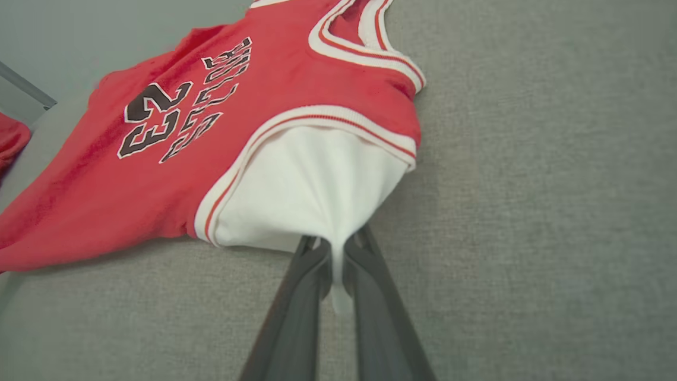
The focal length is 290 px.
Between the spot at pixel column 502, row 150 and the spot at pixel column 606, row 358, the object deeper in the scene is the spot at pixel column 502, row 150.
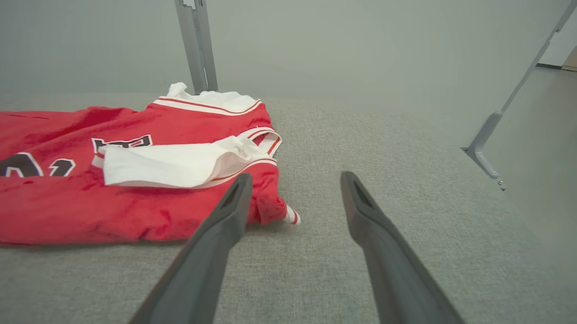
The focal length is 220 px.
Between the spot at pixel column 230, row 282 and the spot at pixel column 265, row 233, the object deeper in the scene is the spot at pixel column 265, row 233.
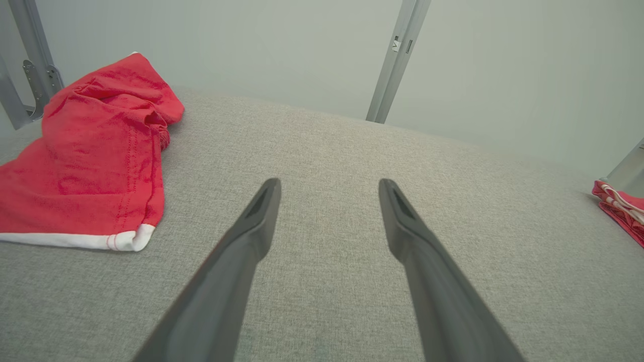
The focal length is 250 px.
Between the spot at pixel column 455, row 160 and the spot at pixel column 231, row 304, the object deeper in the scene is the spot at pixel column 455, row 160.
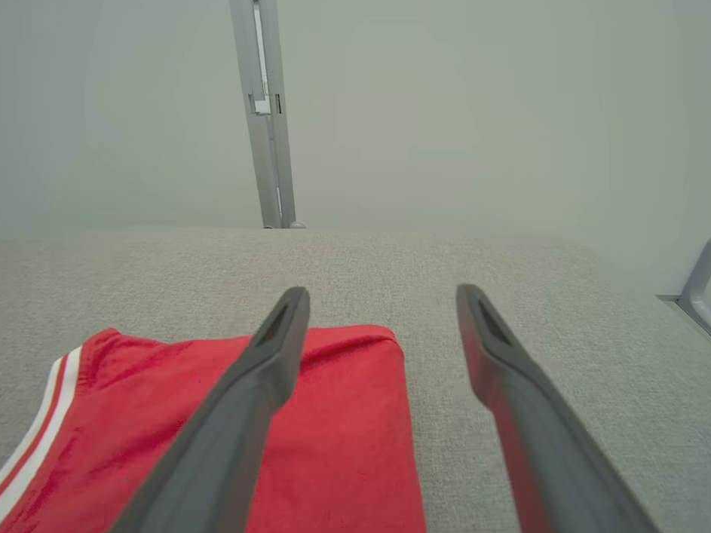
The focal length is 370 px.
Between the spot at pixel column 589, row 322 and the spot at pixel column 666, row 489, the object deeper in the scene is the spot at pixel column 589, row 322.
